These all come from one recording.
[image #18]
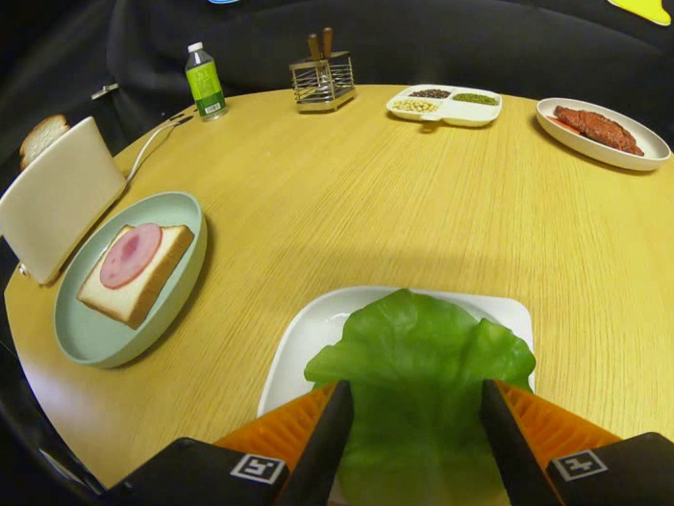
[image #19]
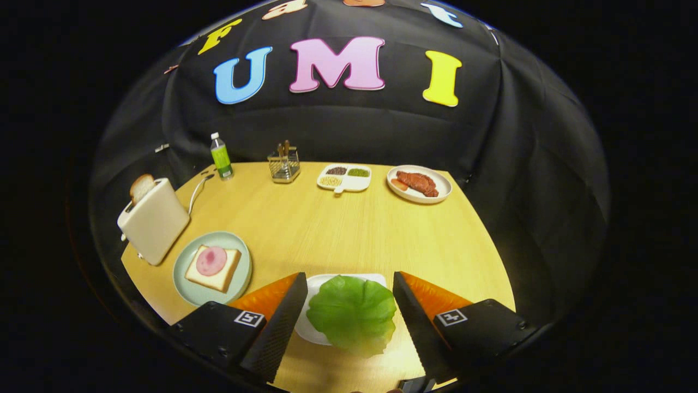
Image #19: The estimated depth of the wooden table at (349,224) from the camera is 39.6 cm.
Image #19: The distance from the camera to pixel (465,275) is 26.0 cm.
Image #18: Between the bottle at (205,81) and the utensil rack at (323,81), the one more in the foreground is the utensil rack.
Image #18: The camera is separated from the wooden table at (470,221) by 23.4 cm.
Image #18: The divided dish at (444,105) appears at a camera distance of 38.4 cm.
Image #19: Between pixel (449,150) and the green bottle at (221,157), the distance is 94.2 cm.
